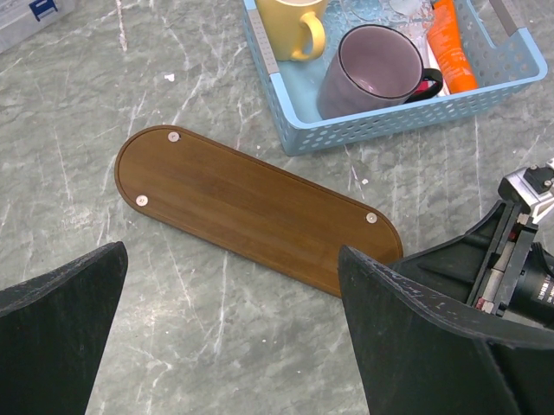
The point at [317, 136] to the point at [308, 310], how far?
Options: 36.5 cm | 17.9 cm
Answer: 17.9 cm
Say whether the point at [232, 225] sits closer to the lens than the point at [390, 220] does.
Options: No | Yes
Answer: Yes
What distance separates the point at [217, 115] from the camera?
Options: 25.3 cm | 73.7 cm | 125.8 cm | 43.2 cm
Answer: 43.2 cm
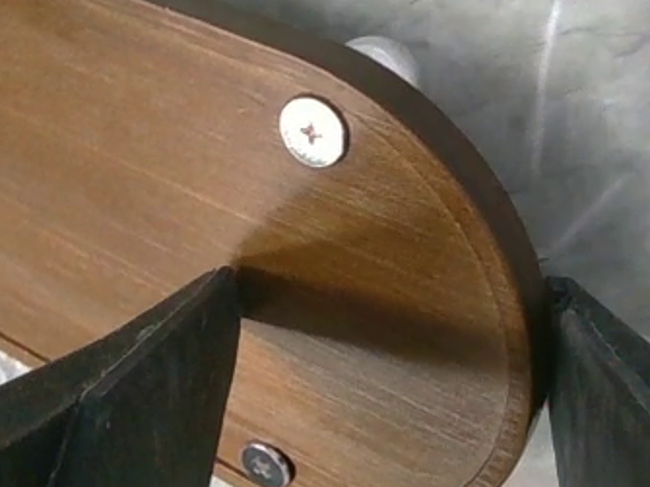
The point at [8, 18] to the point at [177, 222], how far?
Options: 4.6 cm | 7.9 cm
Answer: 4.6 cm
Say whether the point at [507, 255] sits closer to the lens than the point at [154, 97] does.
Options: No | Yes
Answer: Yes
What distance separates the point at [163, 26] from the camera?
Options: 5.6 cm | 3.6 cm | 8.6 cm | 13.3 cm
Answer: 13.3 cm
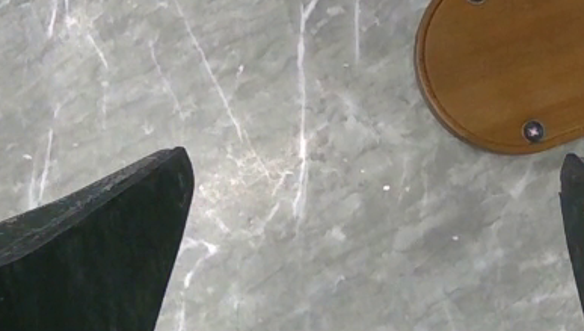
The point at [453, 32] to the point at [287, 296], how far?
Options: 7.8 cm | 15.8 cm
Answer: 15.8 cm
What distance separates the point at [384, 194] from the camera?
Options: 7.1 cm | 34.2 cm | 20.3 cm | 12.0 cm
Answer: 34.2 cm
